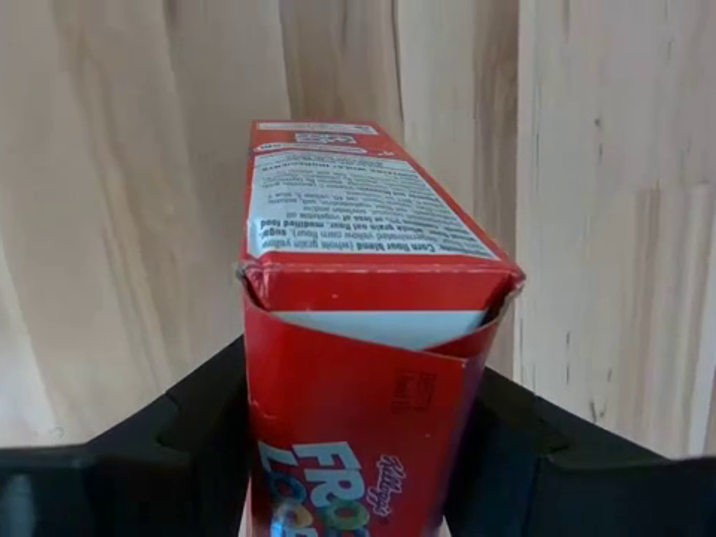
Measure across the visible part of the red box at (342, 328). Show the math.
True size ≈ 3.4 cm
Opposite edges: (245, 328), (495, 328)
Size in pixels = 495 − 245 = 250 px
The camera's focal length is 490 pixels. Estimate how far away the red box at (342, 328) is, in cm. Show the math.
Distance = focal length × true size ÷ size in pixels = 490 × 3.4 ÷ 250 = 6.7 cm
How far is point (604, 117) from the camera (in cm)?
18.7
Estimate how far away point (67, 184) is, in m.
0.20
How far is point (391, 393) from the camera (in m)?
0.07
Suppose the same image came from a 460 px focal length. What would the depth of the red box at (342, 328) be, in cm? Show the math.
Distance = focal length × true size ÷ size in pixels = 460 × 3.4 ÷ 250 = 6.3 cm
